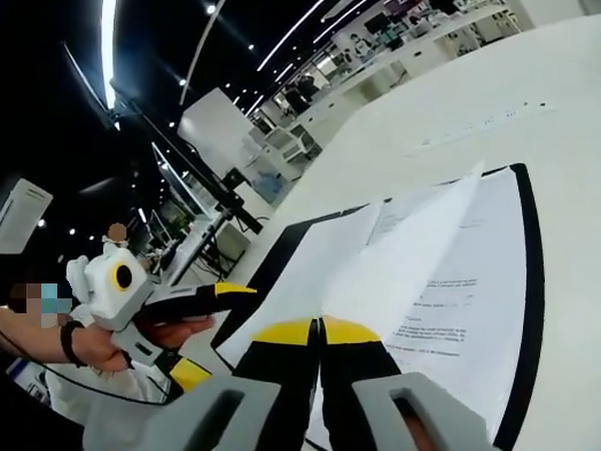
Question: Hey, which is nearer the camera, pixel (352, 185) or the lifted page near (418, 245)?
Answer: lifted page near (418, 245)

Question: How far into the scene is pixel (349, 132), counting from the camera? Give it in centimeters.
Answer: 82

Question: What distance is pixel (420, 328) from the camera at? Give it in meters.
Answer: 0.17

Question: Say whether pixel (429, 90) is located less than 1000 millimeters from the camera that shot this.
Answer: Yes.

